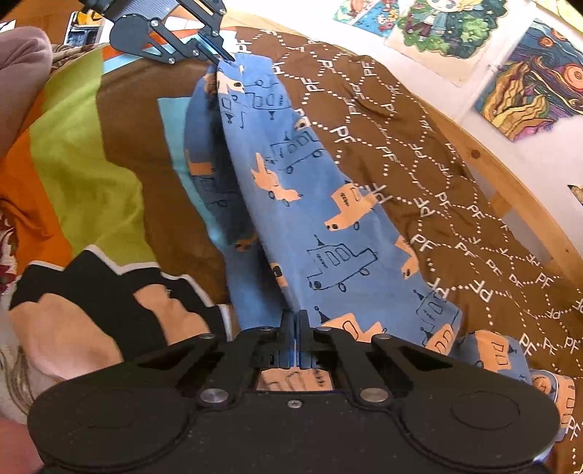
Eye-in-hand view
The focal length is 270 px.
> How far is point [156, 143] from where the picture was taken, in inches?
Roughly 9.3 inches.
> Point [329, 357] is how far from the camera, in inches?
Estimated at 3.5 inches.
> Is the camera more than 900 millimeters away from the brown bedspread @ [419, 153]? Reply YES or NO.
NO
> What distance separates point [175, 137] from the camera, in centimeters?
The depth is 25.0 centimeters.
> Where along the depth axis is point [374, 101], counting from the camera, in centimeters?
43.6 centimeters or so.
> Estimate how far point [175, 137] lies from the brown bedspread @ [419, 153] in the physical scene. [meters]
0.398 meters or so.
